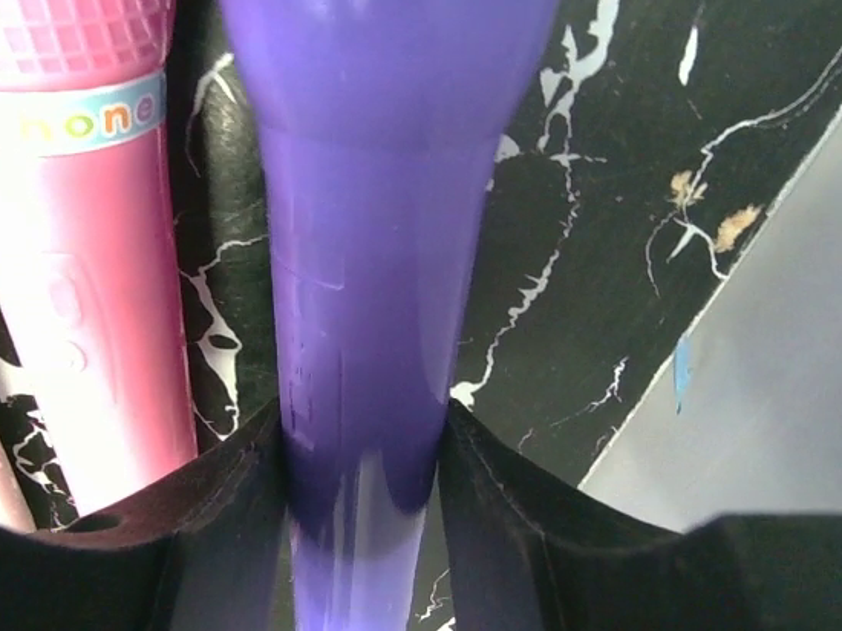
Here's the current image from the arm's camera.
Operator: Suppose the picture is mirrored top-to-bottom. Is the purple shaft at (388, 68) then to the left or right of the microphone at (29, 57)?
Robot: right
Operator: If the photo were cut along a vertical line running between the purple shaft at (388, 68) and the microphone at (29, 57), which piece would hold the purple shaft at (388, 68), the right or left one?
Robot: right
